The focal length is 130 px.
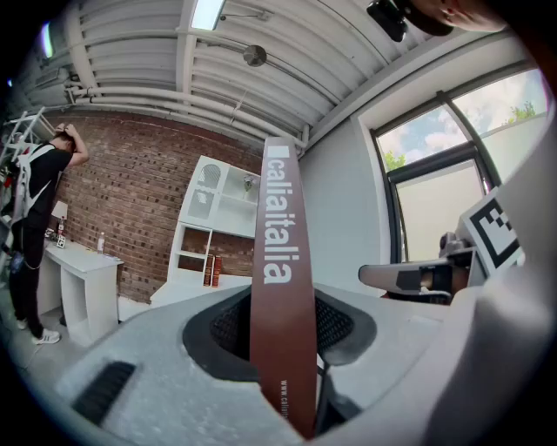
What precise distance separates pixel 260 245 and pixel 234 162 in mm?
1761

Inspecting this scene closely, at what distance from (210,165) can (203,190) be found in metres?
0.259

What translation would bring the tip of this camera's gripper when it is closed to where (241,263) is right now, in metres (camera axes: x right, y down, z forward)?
(-0.434, 0.430, 1.307)

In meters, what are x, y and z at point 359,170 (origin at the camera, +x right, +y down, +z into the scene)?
(0.797, -0.505, 1.150)

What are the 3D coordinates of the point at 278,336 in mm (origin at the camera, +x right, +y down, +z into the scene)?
(-1, 66, 61)

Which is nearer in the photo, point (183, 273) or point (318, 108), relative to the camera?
point (183, 273)

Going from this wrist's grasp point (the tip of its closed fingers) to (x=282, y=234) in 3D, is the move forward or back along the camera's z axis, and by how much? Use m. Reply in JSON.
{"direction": "back", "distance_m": 0.021}

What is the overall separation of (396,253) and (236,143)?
7.247 feet

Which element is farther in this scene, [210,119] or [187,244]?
[210,119]

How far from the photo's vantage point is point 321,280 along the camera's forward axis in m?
1.260

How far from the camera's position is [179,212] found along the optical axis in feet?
3.892

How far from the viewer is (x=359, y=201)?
1.103m

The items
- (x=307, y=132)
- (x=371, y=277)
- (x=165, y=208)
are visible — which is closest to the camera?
(x=371, y=277)

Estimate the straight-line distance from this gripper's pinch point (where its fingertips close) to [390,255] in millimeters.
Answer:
1228

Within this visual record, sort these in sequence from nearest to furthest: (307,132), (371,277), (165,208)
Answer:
(371,277) < (165,208) < (307,132)

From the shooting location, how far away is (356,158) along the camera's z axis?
1.192 m

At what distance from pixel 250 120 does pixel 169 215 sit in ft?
4.538

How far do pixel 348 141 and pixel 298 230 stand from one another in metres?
1.725

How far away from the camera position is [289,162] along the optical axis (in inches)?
4.62

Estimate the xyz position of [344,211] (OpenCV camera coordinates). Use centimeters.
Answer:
(64.5, -9.5, 122.6)

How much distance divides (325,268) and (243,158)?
166.9 centimetres

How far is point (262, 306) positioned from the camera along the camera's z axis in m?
0.069

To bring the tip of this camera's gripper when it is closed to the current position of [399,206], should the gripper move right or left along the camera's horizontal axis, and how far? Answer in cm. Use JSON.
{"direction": "right", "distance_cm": 109.3}

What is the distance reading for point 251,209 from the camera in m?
1.457

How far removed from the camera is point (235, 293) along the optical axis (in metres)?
0.081

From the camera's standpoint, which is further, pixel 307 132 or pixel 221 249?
pixel 307 132

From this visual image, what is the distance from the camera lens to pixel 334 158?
1.454m
